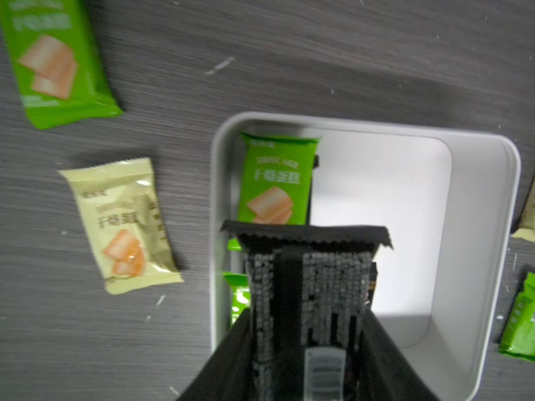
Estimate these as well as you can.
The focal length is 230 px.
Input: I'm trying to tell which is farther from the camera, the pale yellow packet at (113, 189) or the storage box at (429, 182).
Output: The storage box is the farther one.
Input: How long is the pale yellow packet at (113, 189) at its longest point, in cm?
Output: Probably 8.6cm.
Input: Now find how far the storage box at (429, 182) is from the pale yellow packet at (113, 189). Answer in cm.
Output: I get 23.7cm.
